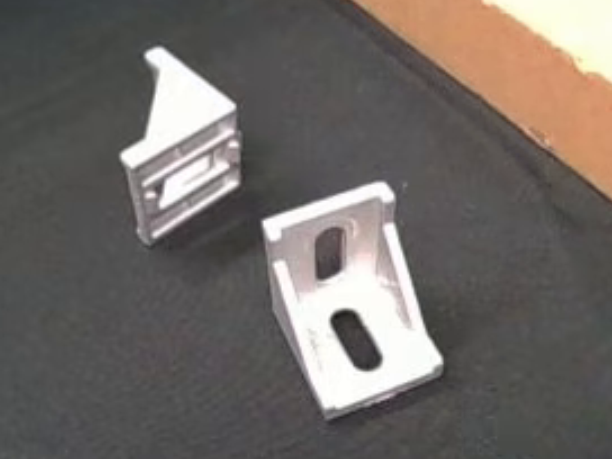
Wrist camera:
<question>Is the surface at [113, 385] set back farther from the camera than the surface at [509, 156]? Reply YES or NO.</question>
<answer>NO</answer>
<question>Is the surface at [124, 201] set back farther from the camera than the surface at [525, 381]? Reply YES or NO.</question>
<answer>YES</answer>
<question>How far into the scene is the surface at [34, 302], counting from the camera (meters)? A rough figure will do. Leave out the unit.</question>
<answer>0.26</answer>
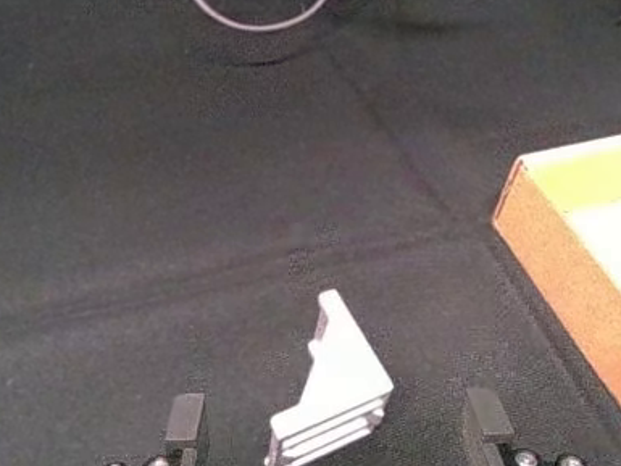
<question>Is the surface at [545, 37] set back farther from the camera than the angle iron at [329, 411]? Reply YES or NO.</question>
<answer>YES</answer>
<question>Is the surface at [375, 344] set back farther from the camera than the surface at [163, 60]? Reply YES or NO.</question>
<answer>NO</answer>
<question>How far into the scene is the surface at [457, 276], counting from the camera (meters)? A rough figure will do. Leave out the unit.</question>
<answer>0.27</answer>
